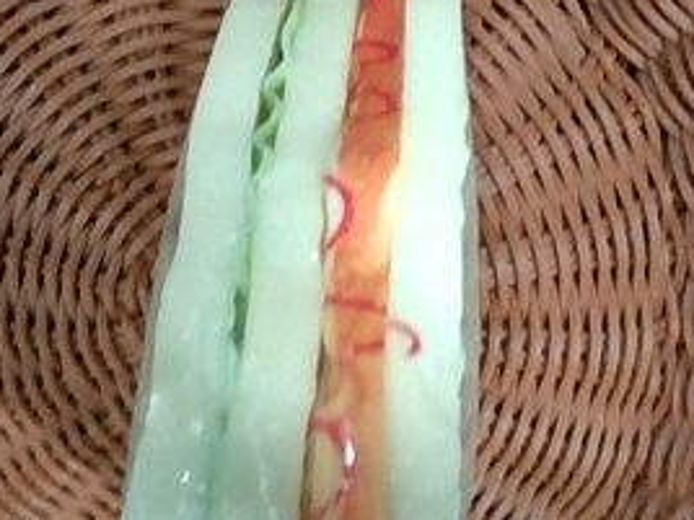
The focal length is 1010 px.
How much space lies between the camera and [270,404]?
15.4 centimetres

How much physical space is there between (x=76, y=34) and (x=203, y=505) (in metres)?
0.129

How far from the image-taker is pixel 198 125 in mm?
186

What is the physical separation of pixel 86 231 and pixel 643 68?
0.445 feet

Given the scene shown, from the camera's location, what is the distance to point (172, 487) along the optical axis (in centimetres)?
14.8

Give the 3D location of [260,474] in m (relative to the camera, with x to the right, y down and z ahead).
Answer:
(-0.013, 0.031, 0.148)

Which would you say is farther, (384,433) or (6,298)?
(6,298)

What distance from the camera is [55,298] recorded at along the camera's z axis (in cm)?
24.4

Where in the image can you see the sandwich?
[309, 402]

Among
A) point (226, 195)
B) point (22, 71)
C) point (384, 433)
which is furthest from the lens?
point (22, 71)

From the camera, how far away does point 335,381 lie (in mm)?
157

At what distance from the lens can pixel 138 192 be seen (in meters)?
0.238

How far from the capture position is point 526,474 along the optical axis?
249 mm

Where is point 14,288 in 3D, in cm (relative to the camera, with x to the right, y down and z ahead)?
(-8.0, 0.7, 24.4)

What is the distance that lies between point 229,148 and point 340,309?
0.040 m

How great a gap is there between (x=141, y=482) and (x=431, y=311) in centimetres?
5.2

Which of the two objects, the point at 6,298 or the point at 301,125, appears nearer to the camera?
the point at 301,125

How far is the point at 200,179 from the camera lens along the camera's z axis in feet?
0.588
